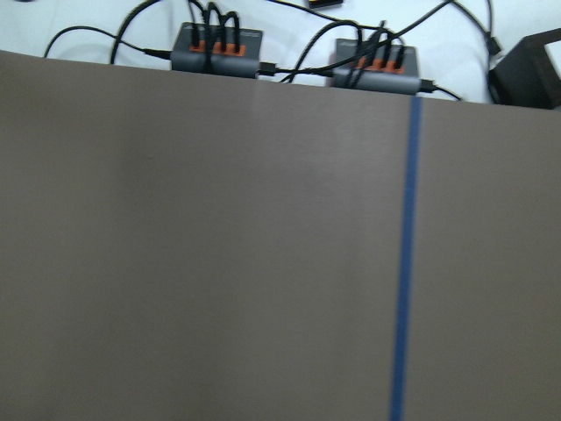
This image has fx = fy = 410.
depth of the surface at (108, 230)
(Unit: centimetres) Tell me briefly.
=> The camera sees the surface at (108, 230) at a depth of 31.6 cm.
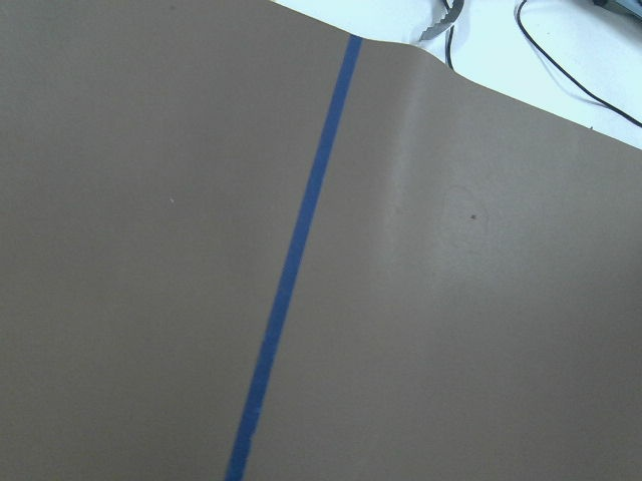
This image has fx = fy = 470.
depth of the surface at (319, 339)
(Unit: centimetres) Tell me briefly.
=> The camera sees the surface at (319, 339) at a depth of 29.7 cm.
